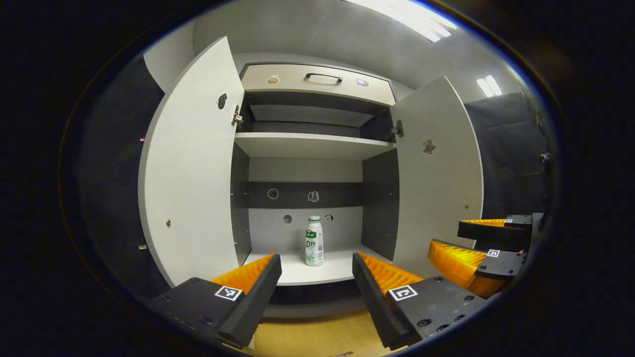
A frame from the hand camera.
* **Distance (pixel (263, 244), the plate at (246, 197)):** Not found.
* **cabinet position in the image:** (307, 146)
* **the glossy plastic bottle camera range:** 47.9cm.
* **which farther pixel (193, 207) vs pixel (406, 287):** Pixel (193, 207).
